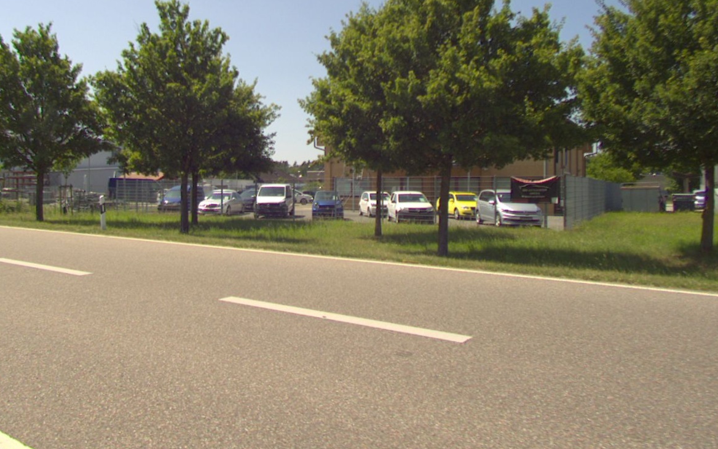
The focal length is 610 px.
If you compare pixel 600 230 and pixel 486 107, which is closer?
pixel 486 107

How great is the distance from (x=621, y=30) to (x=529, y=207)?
26.9 feet

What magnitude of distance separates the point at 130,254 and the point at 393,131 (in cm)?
638

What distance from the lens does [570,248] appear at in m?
18.5

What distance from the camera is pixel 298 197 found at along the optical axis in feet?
99.8

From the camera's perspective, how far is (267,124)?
28.6 meters

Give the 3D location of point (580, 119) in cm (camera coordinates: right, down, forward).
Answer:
(537, -255, 1599)

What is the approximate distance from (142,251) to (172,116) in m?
9.05

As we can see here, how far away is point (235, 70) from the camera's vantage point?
909 inches

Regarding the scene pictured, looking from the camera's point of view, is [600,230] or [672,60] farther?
[600,230]

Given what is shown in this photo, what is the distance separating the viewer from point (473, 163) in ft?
55.2

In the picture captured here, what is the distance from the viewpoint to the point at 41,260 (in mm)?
10682

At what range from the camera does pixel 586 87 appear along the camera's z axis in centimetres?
1741

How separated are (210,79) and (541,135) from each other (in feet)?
39.1

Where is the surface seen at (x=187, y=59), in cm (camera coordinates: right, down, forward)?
(-581, -542, 1991)

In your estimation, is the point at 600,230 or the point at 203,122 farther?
the point at 600,230

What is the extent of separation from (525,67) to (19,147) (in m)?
20.5

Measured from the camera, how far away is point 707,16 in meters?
16.0

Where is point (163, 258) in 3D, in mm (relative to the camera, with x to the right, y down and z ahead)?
(-3561, 612, 10880)

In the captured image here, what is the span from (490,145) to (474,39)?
2.33 metres

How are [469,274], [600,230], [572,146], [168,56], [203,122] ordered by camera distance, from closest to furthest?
[469,274], [572,146], [168,56], [203,122], [600,230]

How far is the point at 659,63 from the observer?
634 inches

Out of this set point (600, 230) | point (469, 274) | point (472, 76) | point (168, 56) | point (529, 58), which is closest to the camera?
point (469, 274)
